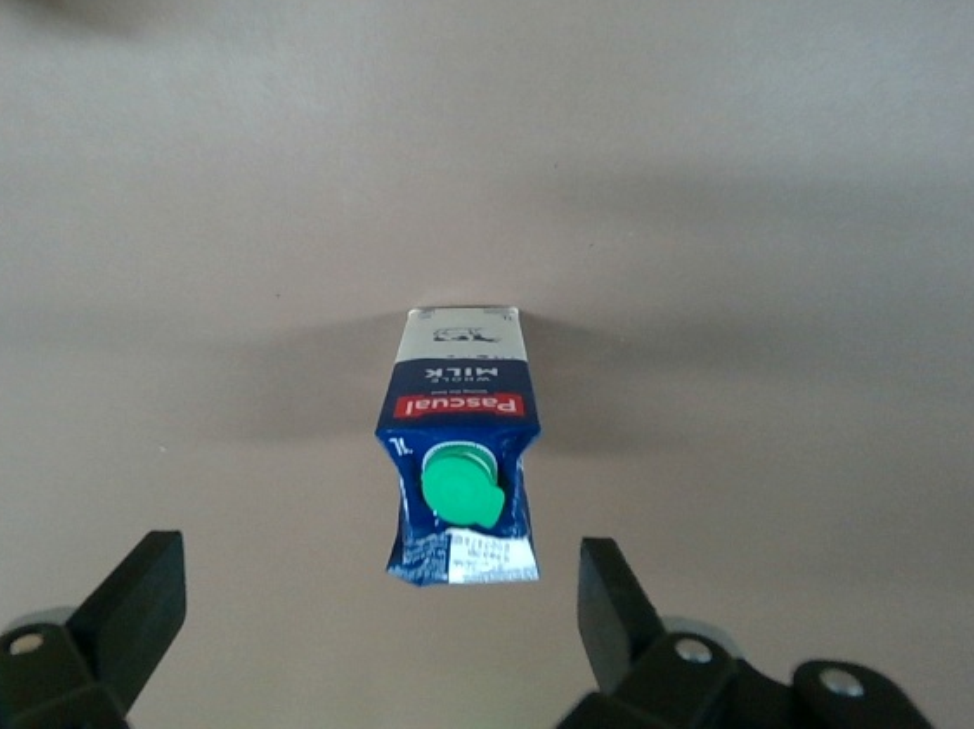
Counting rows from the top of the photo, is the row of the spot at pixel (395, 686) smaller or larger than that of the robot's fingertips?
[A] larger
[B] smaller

[A] larger

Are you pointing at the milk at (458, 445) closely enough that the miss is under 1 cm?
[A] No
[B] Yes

[A] No

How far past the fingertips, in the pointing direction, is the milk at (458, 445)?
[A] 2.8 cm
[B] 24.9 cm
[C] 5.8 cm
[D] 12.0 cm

[D] 12.0 cm

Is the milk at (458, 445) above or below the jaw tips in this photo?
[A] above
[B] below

[A] above

